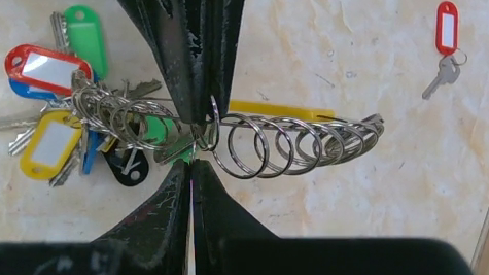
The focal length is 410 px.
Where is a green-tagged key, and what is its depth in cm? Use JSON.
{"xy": [84, 27], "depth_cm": 23.8}
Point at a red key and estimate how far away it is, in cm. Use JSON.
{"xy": [448, 15], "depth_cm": 35.7}
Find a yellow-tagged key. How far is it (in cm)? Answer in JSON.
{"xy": [57, 135], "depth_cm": 21.7}
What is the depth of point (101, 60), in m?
0.239
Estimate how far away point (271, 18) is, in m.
0.289
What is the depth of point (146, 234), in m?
0.080
